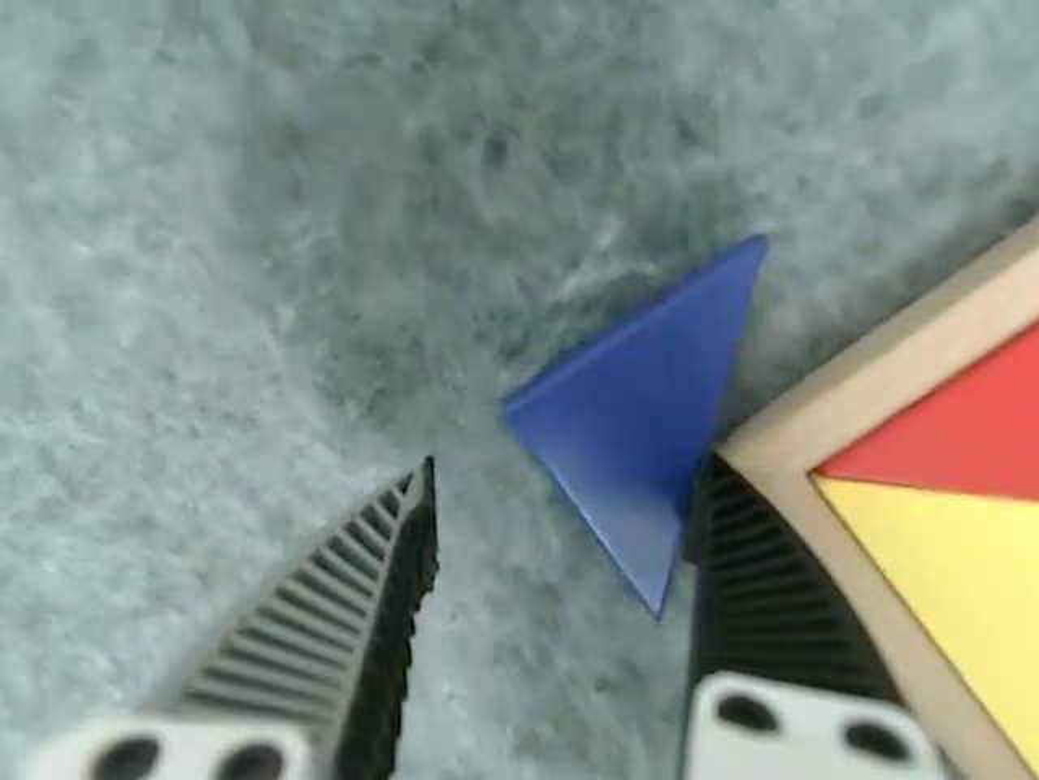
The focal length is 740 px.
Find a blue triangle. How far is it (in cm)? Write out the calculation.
Location: (619, 415)
Opposite edges: (537, 375), (713, 426)
Size in pixels = √((713 - 537)² + (426 - 375)²) = 183 px
Actual size ≈ 3.1 cm
Distance = focal length × actual size / size in pixels = 740 × 3.1 / 183 = 12.5 cm
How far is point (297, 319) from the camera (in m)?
0.133
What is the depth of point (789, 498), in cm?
12.9
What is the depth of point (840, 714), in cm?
7.3
